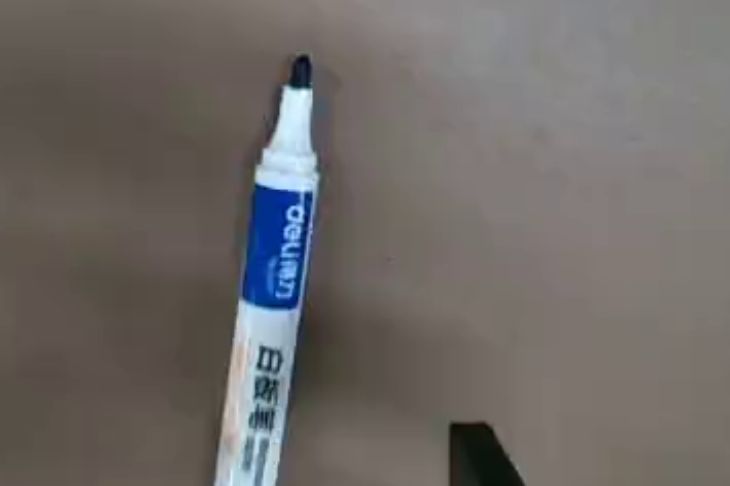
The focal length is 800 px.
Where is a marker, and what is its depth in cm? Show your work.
Pixel: (264, 353)
Opposite edges: (233, 330), (297, 338)
Size in pixels = sqrt((297 - 233)^2 + (338 - 330)^2) = 64 px
Physical size ≈ 1.5 cm
Distance = focal length * physical size / size in pixels = 800 * 1.5 / 64 = 18.8 cm
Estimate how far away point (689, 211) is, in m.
0.186
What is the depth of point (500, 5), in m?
0.183
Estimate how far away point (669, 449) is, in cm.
19.4
